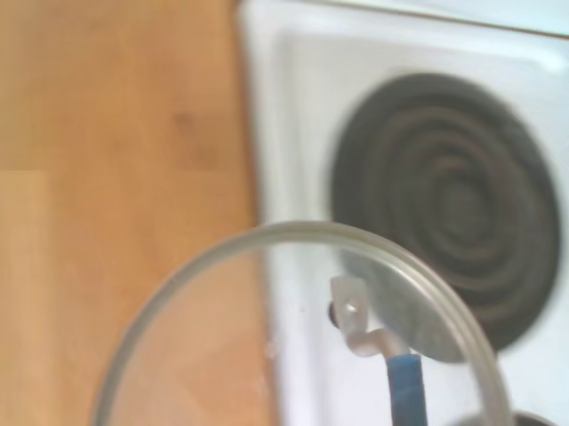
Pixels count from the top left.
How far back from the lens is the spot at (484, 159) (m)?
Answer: approximately 0.365 m
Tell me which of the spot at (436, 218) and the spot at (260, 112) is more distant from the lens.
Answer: the spot at (436, 218)
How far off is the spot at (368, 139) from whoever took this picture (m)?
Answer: approximately 0.329 m
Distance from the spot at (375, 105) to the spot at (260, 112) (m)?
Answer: approximately 0.086 m
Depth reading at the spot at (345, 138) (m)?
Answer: approximately 0.322 m
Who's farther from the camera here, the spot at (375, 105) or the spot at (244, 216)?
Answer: the spot at (375, 105)
